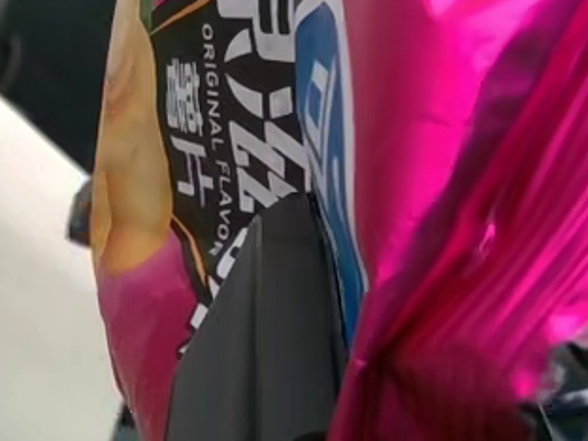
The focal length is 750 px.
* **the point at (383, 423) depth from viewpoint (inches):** 3
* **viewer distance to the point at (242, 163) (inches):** 5
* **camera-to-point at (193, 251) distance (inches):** 5
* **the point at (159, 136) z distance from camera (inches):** 6
